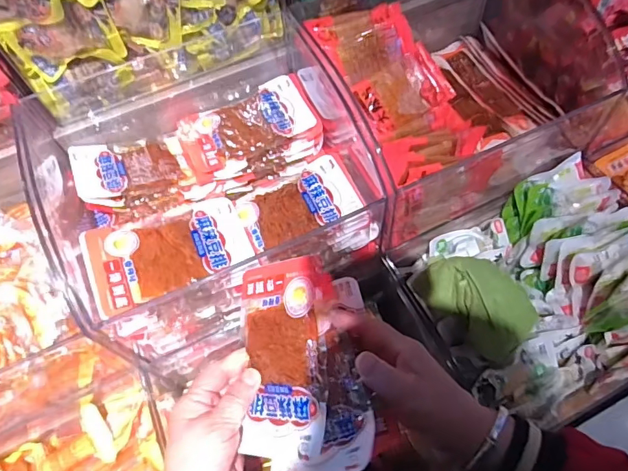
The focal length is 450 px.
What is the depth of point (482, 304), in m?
0.489
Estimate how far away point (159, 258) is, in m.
0.452
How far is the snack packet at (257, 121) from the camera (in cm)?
55.6
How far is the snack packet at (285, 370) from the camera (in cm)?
35.5
